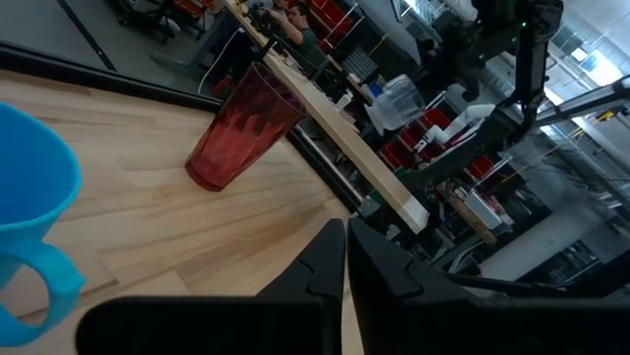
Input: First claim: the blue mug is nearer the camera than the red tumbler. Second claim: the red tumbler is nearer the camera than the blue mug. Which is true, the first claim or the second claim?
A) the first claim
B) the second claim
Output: A
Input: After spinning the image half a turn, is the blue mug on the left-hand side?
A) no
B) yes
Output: A
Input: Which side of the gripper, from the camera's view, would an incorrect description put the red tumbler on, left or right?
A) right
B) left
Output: A
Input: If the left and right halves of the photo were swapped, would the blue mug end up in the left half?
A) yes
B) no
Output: B
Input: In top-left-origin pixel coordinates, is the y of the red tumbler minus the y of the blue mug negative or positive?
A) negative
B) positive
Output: A
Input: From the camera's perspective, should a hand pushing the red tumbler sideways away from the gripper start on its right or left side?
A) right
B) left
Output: A
